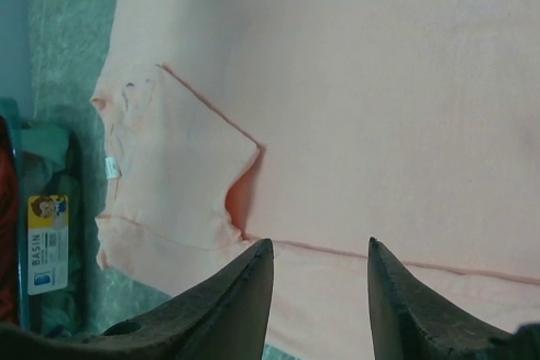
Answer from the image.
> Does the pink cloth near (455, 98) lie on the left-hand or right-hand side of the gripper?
Right.
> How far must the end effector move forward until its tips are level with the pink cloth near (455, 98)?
Around 123 millimeters.
